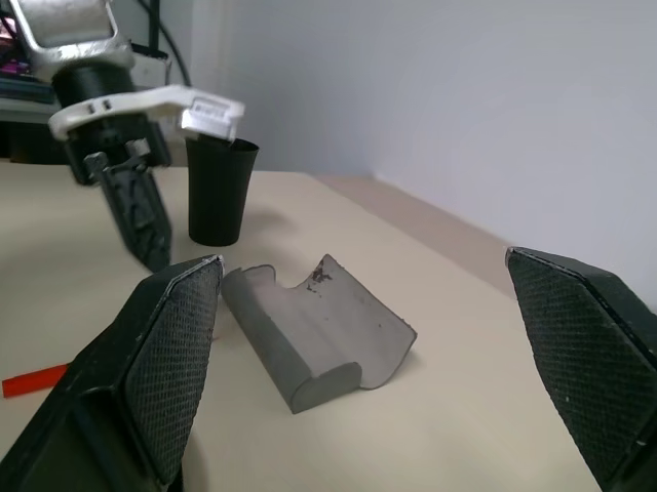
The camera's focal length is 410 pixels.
In this picture, how far from the camera is the spot at x=73, y=141?
9.9 inches
What's the camera depth reading for the spot at x=327, y=267?
16.1 inches
Please report the distance between the lens and the spot at x=384, y=359.
12.7 inches
Is the spot at x=353, y=409 nearer the camera than the spot at x=609, y=460 is?
nope
What's the camera depth reading for the spot at x=616, y=382?
2.5 inches
What is the depth value of the spot at x=602, y=333?
2.6 inches
